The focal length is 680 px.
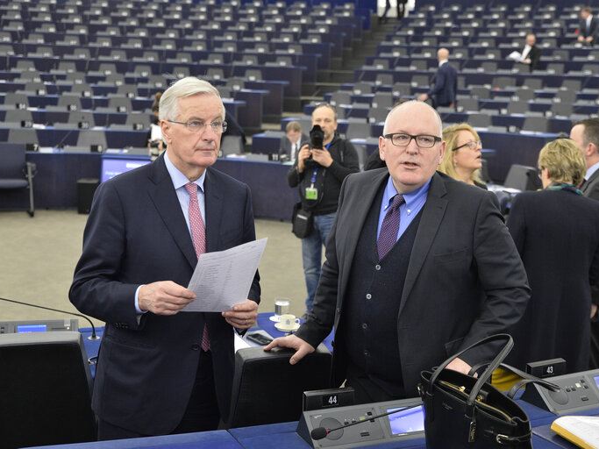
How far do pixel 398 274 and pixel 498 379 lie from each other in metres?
0.97

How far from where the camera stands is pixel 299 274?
6176mm

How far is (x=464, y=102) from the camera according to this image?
10.9m

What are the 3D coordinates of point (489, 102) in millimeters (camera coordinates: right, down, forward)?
(3134, -2015, 11160)

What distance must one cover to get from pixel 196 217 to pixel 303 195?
2.55m

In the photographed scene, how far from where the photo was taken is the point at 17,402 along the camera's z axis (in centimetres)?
198

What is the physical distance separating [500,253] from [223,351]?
32.5 inches

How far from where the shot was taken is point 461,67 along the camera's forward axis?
14.1 metres

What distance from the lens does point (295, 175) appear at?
461 cm

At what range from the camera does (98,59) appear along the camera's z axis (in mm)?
14562

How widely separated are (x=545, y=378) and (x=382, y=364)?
427mm

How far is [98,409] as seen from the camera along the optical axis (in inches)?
75.8

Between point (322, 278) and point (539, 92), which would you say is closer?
point (322, 278)

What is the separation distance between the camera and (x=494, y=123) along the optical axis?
987 centimetres

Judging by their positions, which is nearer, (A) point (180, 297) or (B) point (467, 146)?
(A) point (180, 297)

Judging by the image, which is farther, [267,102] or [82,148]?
[267,102]

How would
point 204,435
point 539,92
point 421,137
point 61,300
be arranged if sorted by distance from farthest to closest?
point 539,92, point 61,300, point 421,137, point 204,435

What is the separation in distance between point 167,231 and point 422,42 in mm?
14969

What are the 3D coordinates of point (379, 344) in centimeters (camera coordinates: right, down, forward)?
(22, 33, 185)

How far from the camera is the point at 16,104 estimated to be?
35.6 ft

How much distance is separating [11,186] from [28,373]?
6354 mm

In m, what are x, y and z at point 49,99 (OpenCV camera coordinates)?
(-4.24, -2.12, 11.60)

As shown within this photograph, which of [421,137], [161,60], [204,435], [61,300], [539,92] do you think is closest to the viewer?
[204,435]
